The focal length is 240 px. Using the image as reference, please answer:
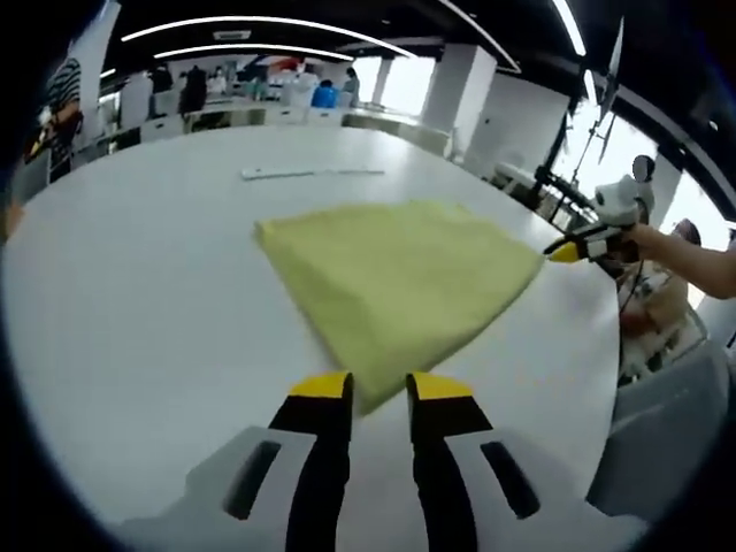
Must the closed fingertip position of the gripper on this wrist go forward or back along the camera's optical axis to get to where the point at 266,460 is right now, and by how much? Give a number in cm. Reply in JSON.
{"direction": "back", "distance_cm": 7.7}

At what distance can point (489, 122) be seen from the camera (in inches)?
142.29

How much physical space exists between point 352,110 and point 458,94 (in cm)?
193.0

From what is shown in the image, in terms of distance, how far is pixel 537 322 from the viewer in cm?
23.6

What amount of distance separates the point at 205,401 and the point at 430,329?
171 mm

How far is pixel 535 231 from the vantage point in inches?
18.87

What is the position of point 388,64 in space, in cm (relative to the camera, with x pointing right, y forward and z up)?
(23.2, 424.0, 487.8)

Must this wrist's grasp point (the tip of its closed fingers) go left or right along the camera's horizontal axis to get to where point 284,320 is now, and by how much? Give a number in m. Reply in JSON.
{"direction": "left", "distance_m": 0.066}

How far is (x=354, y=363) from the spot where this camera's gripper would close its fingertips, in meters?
0.032

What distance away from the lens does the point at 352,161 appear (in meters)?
0.505

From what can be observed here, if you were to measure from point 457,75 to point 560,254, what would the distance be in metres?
4.281

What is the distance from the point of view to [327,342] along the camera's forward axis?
162 mm

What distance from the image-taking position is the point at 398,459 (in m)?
0.113

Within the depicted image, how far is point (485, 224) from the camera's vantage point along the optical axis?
15.70 inches

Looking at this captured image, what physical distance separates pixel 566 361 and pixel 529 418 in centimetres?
10.4

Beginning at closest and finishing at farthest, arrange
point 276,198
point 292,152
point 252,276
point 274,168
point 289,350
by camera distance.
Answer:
point 289,350, point 252,276, point 276,198, point 274,168, point 292,152

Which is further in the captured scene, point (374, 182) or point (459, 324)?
point (374, 182)

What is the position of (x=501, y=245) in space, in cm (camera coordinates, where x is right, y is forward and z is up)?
(19.6, 35.0, 4.0)

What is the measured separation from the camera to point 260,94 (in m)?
3.795

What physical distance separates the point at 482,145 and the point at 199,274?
16.010 feet

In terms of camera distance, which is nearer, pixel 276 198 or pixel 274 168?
pixel 276 198

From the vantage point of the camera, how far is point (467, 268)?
269mm

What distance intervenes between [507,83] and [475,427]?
521.8cm

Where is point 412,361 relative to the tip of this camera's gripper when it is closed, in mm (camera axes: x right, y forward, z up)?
(26, 37, -13)

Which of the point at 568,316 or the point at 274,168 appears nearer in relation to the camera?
the point at 568,316

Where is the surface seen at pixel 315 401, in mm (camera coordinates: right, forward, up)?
(-24, 83, -51)

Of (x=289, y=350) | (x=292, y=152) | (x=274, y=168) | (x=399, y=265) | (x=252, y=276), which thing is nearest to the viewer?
(x=289, y=350)
